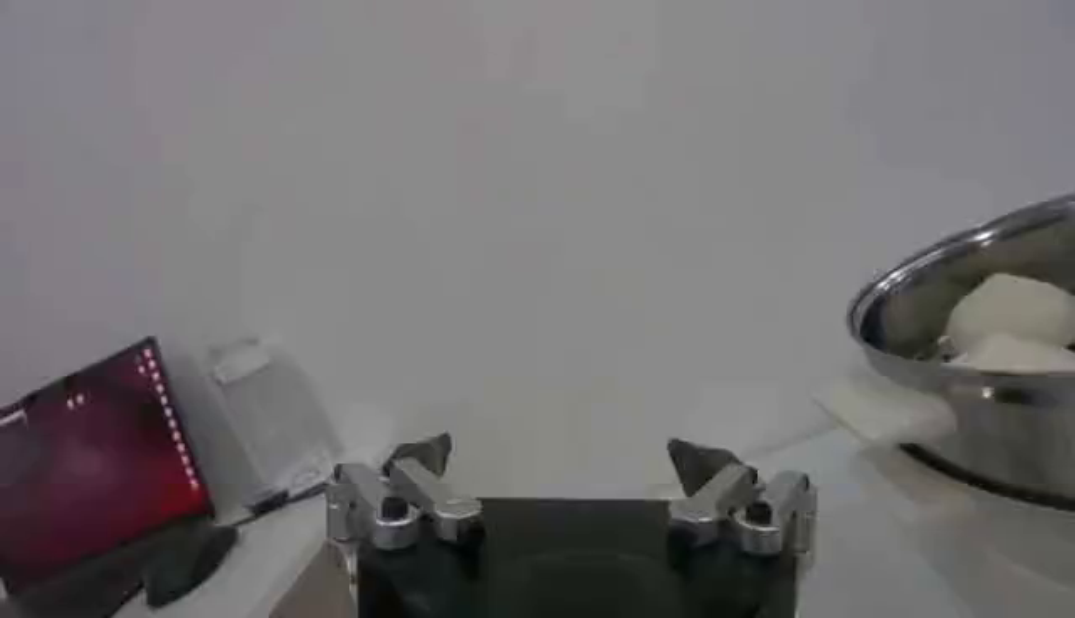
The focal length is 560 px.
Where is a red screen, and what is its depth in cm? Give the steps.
Pixel: (84, 479)
Edge pixels: (48, 385), (114, 548)
Apparent span = √((114 - 48)² + (548 - 385)²) = 176 px
Physical span ≈ 24.2 cm
Distance = focal length · physical span / apparent span = 560 · 24.2 / 176 = 77.0 cm
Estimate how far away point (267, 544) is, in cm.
55.7
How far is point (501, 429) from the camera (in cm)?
72.1
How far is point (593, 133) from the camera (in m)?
0.62
